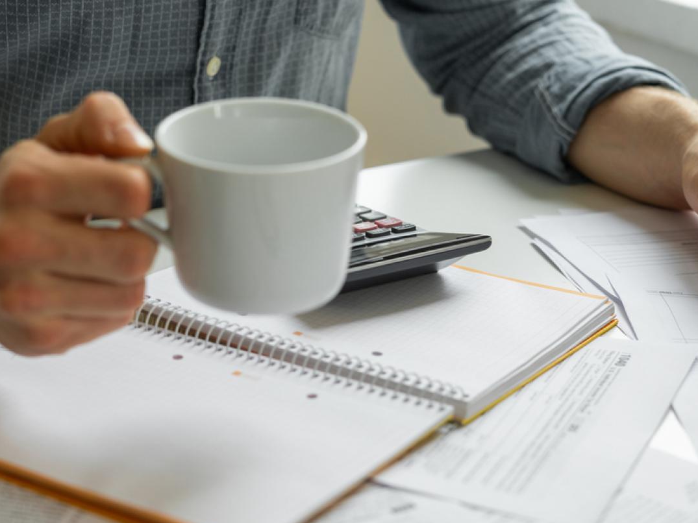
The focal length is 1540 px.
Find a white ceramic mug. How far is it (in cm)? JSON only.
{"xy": [257, 201], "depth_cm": 64.3}
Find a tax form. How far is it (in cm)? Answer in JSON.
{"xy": [556, 436], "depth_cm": 73.6}
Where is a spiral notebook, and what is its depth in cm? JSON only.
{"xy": [250, 403], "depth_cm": 73.9}
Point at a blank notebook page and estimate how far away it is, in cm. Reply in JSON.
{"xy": [178, 428], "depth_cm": 71.7}
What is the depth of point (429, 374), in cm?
76.1
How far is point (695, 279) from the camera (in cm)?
92.3
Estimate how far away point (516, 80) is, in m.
1.127
